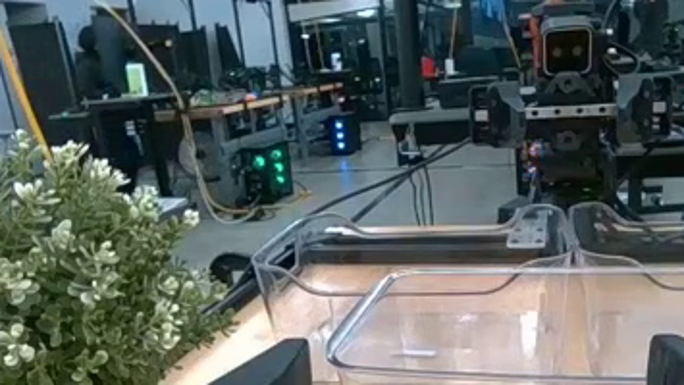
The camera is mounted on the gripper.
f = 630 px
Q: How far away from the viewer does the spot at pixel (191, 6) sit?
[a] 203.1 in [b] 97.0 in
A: [a]
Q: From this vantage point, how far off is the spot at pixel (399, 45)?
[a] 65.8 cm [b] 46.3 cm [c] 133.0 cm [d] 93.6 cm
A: [c]
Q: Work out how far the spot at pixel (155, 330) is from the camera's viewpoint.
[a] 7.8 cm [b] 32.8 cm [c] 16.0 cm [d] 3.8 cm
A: [b]
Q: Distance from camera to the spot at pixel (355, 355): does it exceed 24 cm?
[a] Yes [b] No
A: [a]
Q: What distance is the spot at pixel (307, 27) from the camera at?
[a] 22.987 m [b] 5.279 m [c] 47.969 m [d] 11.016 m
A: [b]
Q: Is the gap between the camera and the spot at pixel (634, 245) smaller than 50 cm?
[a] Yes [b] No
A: [b]
